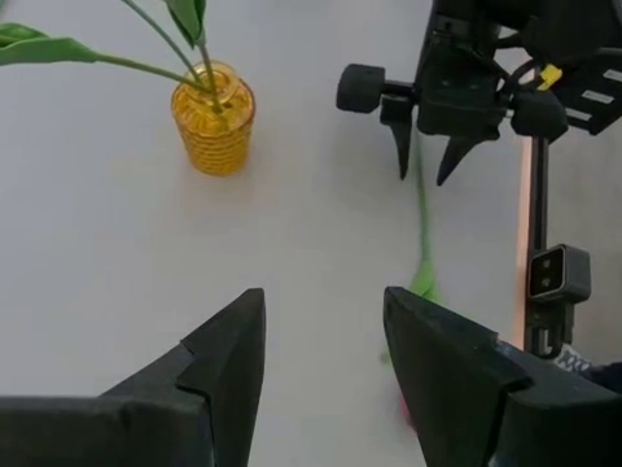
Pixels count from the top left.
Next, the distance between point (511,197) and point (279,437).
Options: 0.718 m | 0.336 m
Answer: 0.336 m
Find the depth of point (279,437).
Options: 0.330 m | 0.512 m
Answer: 0.330 m
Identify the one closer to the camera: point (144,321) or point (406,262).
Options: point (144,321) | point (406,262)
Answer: point (144,321)
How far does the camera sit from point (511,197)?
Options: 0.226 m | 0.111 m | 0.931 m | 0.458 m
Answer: 0.458 m
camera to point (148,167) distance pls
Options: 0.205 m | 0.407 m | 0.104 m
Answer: 0.407 m
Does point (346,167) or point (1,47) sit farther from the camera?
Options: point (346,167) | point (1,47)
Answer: point (346,167)
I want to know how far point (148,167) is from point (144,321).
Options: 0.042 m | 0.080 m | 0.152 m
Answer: 0.152 m
